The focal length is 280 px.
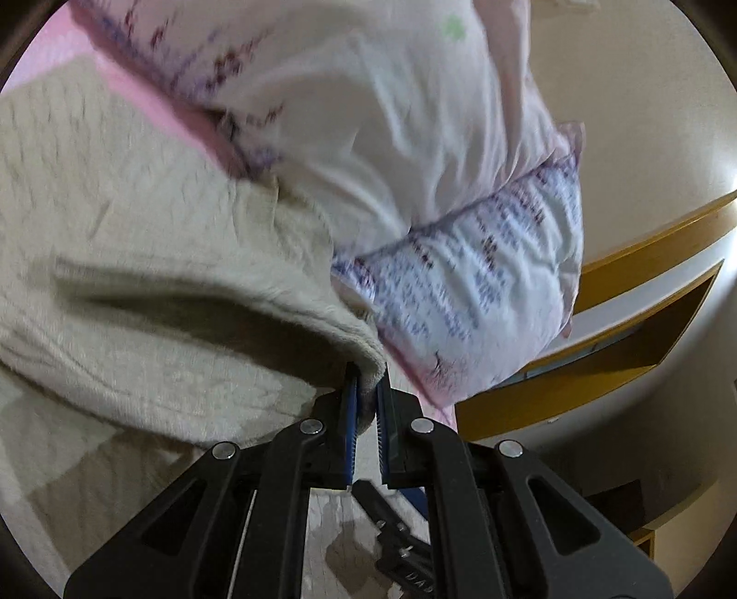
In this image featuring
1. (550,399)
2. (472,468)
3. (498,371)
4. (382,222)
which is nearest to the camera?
(472,468)

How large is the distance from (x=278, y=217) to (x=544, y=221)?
0.334 meters

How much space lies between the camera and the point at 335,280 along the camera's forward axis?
11.03 inches

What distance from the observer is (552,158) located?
0.285 metres

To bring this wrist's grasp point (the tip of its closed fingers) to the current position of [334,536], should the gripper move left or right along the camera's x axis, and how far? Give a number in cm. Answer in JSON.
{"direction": "left", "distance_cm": 2.3}

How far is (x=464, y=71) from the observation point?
0.147 metres

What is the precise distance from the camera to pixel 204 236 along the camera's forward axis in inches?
5.68

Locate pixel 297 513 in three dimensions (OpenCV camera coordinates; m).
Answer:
(-0.015, 0.046, 0.047)

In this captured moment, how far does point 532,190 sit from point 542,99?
0.128 m

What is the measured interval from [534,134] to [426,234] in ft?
0.569

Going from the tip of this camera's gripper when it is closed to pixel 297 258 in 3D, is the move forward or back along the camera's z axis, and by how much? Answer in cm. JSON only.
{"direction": "forward", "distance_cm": 8.1}

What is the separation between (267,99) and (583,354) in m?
1.990

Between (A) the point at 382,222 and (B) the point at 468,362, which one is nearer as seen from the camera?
(A) the point at 382,222

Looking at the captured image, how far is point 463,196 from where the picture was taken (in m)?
0.255

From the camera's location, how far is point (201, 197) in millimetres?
147

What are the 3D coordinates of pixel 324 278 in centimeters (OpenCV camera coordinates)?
(-3.8, -1.9, 24.9)

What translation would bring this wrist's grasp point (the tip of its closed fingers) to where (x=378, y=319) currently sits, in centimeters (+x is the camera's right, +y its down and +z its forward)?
(1.3, -1.2, 20.4)

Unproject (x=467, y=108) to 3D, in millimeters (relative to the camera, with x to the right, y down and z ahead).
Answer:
(76, -146, 171)

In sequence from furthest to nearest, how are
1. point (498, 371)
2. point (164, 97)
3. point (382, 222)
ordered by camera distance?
point (498, 371)
point (382, 222)
point (164, 97)

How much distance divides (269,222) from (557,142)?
0.349m

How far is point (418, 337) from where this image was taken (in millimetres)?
359

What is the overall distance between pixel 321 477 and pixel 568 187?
44.5cm

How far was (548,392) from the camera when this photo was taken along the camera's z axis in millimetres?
1468

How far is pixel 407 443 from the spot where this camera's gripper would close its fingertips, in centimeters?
5.9

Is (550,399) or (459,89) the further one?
(550,399)

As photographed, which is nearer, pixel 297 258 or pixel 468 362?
pixel 297 258

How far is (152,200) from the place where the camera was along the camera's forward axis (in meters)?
0.111
